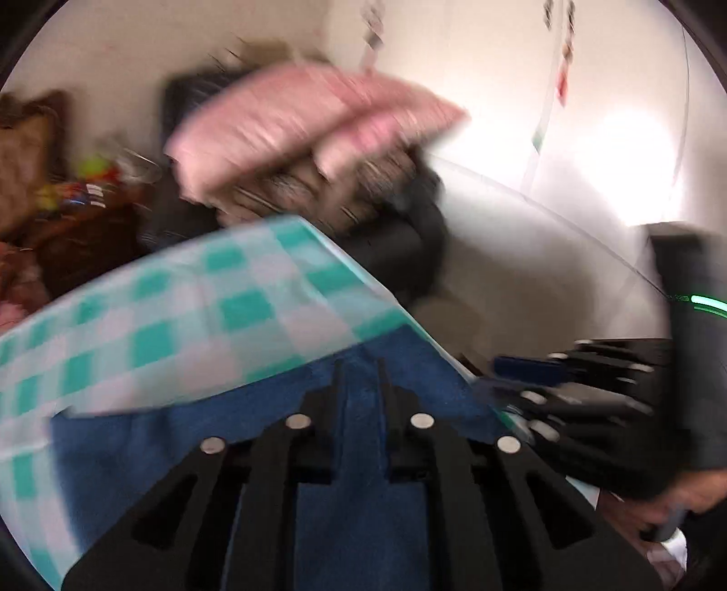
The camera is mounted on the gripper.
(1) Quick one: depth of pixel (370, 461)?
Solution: Depth: 0.165 meters.
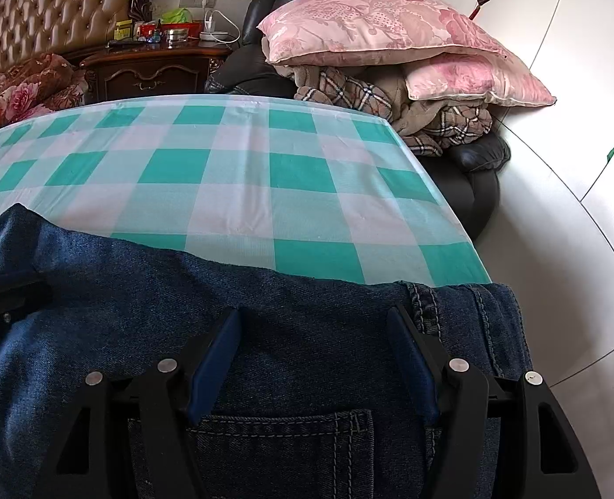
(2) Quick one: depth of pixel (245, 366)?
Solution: Depth: 0.097 meters.
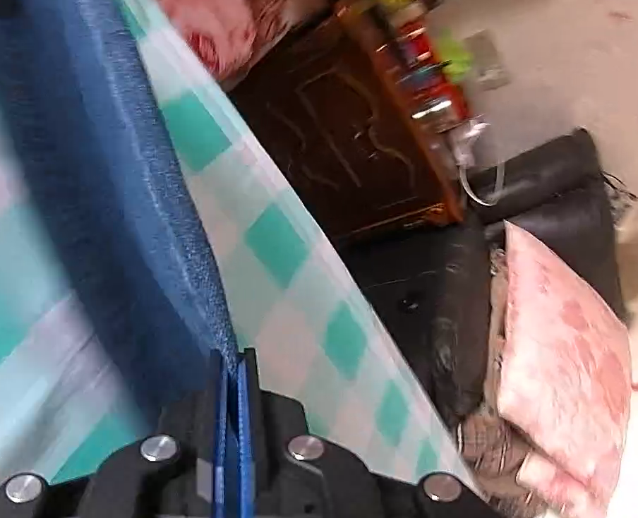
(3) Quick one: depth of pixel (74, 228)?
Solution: Depth: 0.207 meters.
